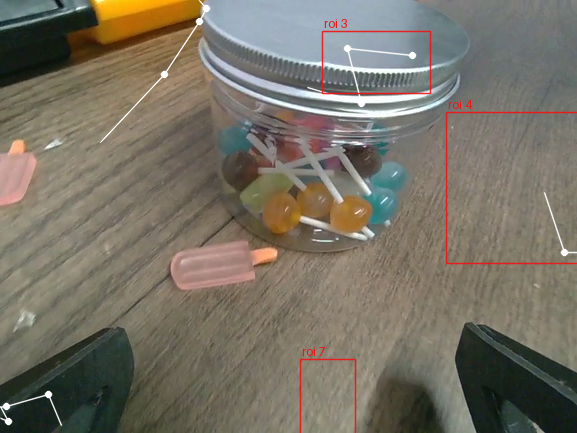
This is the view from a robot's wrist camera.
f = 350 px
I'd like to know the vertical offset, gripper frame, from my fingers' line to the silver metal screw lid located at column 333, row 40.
up 75 millimetres
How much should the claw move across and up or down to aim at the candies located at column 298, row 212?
right 1 millimetre, then up 22 millimetres
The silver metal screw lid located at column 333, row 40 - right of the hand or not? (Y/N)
Y
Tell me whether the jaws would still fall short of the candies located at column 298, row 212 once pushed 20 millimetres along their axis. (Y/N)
Y
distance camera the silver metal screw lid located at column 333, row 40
96 millimetres
